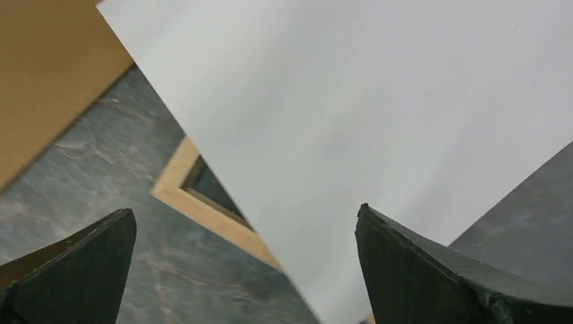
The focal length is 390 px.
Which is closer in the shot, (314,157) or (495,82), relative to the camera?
(314,157)

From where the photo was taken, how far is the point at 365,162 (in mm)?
305

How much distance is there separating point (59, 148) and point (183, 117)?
9.6 centimetres

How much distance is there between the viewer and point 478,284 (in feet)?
0.26

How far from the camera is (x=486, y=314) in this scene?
71 mm

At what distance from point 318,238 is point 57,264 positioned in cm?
22.0

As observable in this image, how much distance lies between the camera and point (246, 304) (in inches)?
10.74

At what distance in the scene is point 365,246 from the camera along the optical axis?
5.51 inches

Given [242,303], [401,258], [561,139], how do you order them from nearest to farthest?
[401,258], [242,303], [561,139]

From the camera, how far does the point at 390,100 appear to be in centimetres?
31.8

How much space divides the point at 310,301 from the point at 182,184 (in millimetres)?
123

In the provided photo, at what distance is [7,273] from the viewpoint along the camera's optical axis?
0.257 feet

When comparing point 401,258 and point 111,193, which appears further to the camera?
point 111,193

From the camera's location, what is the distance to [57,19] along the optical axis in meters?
0.29

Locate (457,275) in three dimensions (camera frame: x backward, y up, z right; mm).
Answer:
(-85, -24, 36)

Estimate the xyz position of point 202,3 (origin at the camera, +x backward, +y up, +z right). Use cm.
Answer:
(-30.9, 12.7, -6.8)

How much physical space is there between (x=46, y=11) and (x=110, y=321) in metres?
0.28

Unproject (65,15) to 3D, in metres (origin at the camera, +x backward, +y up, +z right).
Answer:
(-0.292, 0.116, -0.175)

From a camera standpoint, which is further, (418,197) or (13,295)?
(418,197)

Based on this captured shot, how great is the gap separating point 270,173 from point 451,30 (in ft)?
0.64

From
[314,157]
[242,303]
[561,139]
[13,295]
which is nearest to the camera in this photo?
[13,295]

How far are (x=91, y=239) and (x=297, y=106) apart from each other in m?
0.22

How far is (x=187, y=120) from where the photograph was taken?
0.948ft
